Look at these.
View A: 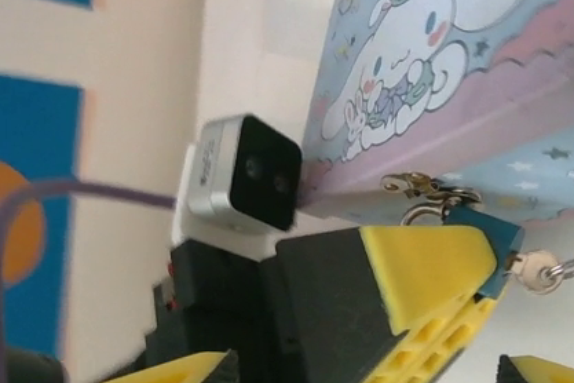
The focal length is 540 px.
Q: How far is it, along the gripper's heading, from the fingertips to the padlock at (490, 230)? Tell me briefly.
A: About 3.1 inches.
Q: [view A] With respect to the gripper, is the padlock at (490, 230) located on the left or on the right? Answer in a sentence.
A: That's right.
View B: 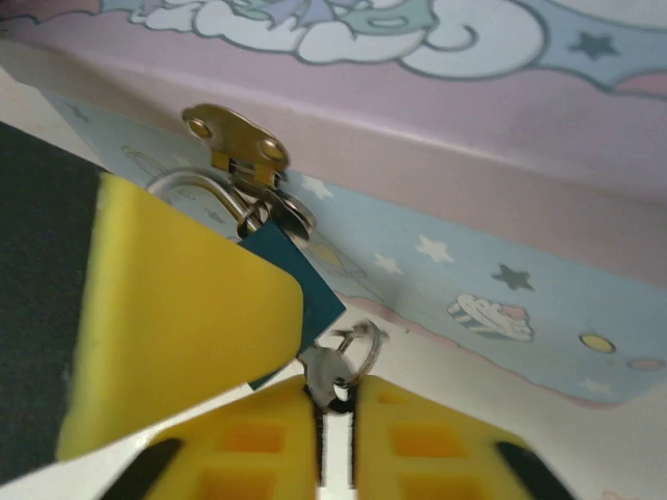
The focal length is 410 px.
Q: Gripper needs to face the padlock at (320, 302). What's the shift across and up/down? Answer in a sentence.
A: I'd say 0.1 inches to the left and 1.0 inches up.
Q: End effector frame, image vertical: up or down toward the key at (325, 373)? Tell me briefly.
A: In the picture, up.
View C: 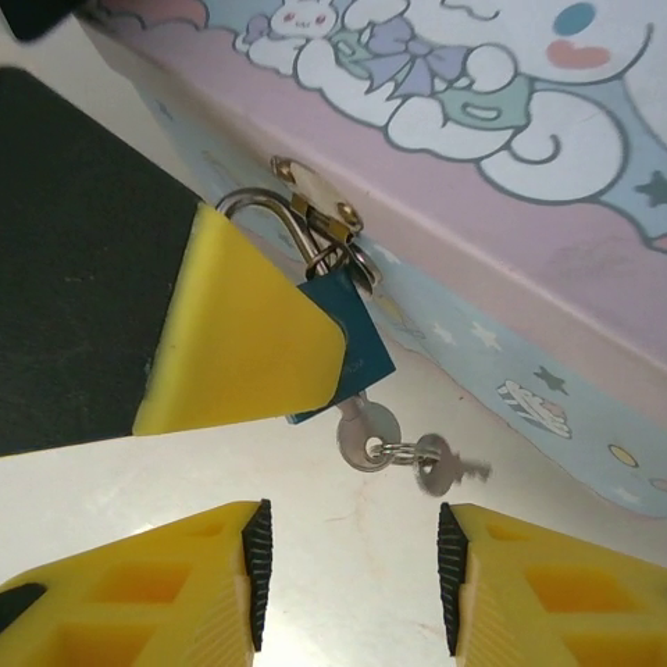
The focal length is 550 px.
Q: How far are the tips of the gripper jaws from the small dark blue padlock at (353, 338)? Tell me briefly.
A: Estimated at 1.4 inches.
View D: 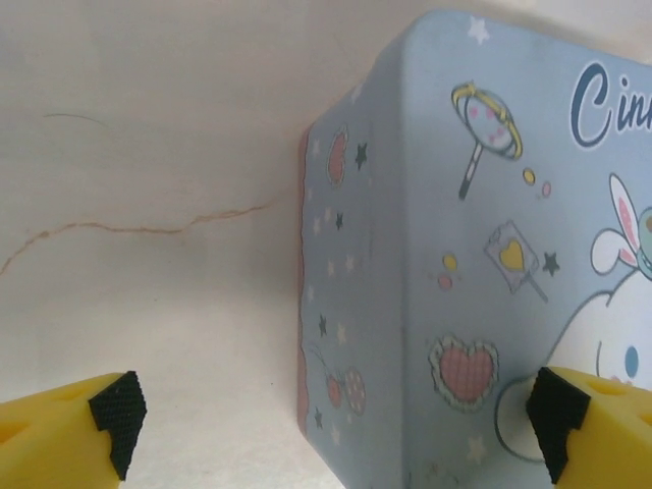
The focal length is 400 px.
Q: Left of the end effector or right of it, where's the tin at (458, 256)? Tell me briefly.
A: Going by the photo, right.
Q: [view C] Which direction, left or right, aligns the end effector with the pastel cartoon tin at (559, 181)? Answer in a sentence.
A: For the pastel cartoon tin at (559, 181), it's right.
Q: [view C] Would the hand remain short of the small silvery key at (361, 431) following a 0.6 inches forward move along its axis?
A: yes
